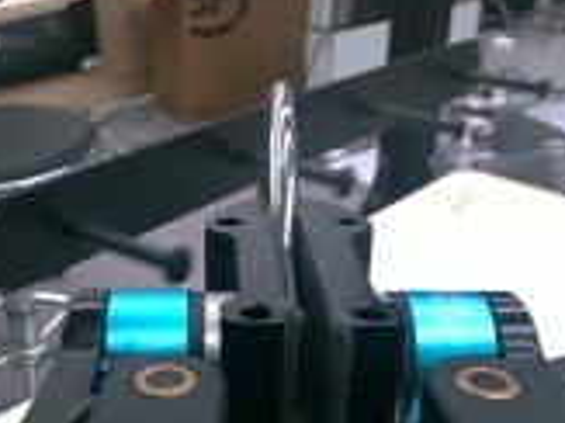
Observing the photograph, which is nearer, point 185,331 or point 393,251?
point 185,331

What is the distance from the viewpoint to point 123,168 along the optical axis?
199 mm

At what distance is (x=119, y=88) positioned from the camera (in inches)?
110.39

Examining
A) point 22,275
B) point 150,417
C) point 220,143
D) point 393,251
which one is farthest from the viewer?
point 393,251

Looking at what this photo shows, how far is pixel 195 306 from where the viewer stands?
9.1 centimetres

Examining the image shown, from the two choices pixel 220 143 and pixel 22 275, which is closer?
pixel 22 275

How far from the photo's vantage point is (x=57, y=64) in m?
2.64

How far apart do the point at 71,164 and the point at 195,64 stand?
1.56 m

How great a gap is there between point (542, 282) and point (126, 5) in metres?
2.40

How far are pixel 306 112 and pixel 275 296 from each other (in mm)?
173

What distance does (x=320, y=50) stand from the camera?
88.56 inches

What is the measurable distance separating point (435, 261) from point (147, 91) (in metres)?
2.47

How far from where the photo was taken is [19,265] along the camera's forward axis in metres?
0.18

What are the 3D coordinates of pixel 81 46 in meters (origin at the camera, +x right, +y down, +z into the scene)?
(-0.729, -0.592, 2.700)

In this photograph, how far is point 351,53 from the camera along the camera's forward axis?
221.3 centimetres

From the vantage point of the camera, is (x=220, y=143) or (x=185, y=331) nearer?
(x=185, y=331)

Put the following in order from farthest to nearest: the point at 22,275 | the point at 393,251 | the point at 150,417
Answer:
the point at 393,251, the point at 22,275, the point at 150,417

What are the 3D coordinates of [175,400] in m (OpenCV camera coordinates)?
(-0.010, 0.018, 0.071)

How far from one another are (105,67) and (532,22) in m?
2.25

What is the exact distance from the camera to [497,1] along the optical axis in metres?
3.73

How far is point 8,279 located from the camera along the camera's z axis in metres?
0.18

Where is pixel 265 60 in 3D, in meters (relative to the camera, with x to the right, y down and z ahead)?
(-0.069, -0.532, 2.716)
